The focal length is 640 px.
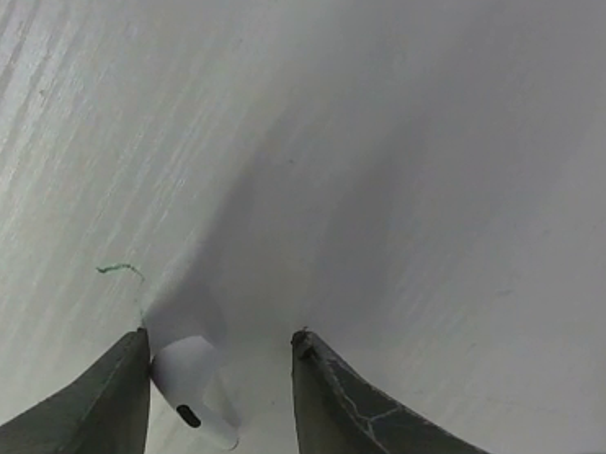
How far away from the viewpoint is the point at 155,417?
154 mm

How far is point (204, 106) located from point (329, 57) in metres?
0.027

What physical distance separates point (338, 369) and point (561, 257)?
0.216 feet

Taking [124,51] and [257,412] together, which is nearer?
[124,51]

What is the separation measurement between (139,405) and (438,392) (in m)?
0.076

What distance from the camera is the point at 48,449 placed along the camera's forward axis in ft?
0.247

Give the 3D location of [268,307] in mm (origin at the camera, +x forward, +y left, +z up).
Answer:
(148, 8, -19)

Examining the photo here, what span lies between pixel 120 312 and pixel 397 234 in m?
0.066

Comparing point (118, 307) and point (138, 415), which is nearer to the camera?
point (138, 415)

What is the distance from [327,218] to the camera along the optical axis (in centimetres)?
14.4

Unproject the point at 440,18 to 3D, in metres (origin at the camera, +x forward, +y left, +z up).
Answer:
(0.134, -0.027, 0.041)

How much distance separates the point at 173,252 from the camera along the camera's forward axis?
142 mm

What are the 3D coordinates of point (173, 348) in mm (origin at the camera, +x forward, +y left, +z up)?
(146, 30, -29)

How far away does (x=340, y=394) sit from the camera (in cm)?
10.2

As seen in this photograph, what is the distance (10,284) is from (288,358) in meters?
0.068

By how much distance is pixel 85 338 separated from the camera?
0.146 metres

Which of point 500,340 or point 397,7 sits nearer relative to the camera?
point 397,7

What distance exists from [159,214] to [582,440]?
12.1 cm

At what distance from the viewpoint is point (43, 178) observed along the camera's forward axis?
13.4cm

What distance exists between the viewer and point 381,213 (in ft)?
0.474

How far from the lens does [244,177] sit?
13.9 centimetres
